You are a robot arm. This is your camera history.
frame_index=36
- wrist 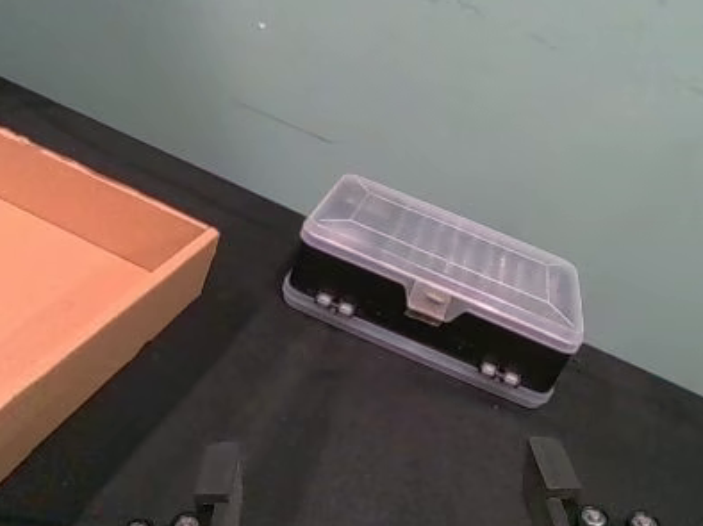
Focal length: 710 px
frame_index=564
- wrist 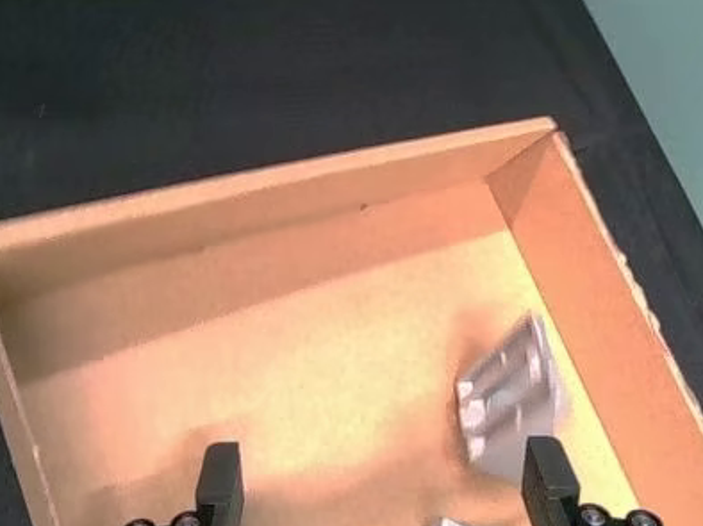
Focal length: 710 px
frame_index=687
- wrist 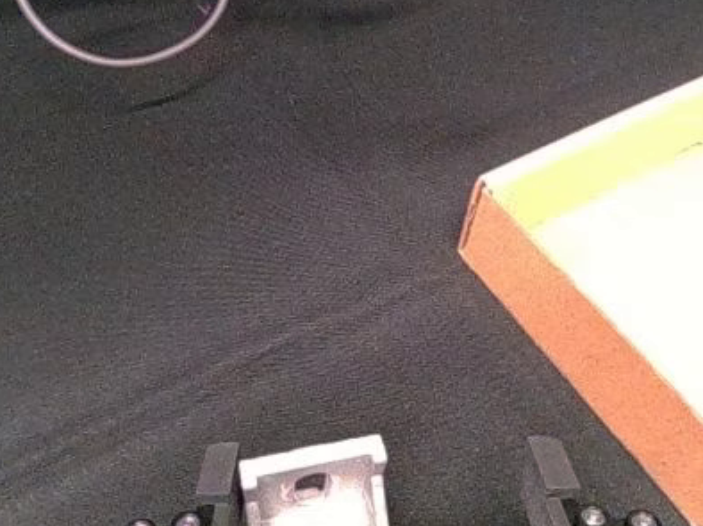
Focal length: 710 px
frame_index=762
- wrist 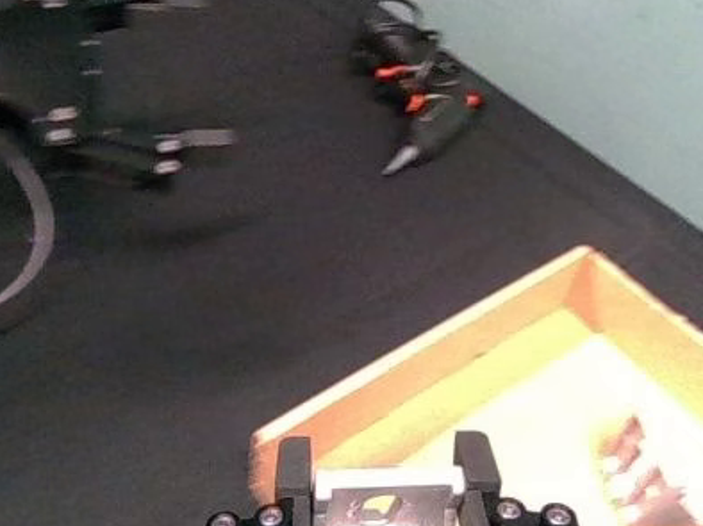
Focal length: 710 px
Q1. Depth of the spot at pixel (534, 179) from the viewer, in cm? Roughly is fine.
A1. around 46 cm

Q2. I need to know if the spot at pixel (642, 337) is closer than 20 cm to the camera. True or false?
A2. false

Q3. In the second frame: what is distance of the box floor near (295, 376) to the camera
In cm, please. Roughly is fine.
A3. around 21 cm

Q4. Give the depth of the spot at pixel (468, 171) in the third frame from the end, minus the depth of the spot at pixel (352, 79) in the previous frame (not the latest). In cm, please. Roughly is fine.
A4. -5 cm

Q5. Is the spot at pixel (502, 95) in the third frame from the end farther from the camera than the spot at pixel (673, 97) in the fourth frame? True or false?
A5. false

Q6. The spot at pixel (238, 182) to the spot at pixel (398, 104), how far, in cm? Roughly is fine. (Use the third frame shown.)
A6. around 8 cm

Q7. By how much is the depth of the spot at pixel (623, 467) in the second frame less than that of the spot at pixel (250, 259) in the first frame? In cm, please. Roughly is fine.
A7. 14 cm

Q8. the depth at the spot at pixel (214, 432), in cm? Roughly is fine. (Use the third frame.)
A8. around 21 cm

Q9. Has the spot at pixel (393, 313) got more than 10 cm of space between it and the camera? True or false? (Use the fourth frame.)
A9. true

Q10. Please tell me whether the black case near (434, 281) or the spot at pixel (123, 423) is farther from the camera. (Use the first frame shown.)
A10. the black case near (434, 281)

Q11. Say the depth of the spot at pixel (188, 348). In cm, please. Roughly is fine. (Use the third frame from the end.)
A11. around 20 cm

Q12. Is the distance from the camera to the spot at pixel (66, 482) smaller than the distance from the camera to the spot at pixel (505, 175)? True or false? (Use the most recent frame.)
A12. true

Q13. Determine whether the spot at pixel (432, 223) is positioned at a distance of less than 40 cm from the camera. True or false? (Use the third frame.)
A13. true

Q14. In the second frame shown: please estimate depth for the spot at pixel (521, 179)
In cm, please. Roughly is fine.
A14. around 27 cm

